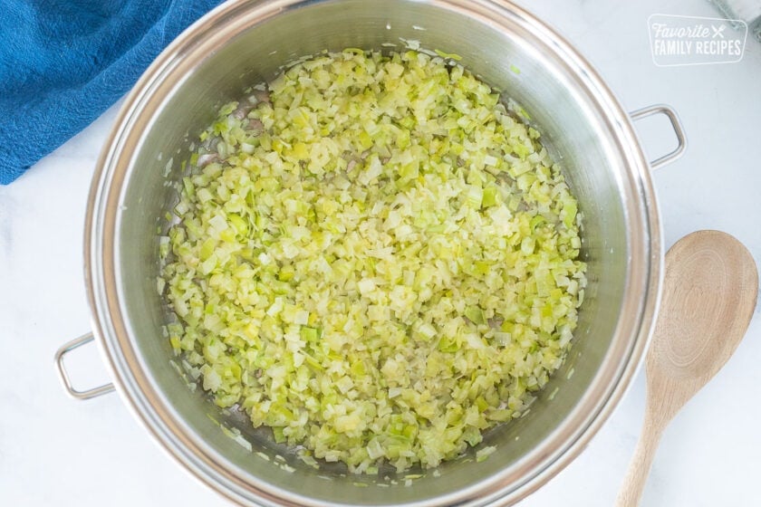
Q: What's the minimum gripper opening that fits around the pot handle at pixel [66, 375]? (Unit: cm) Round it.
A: About 4 cm
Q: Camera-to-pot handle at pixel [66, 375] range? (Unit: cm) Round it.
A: About 65 cm
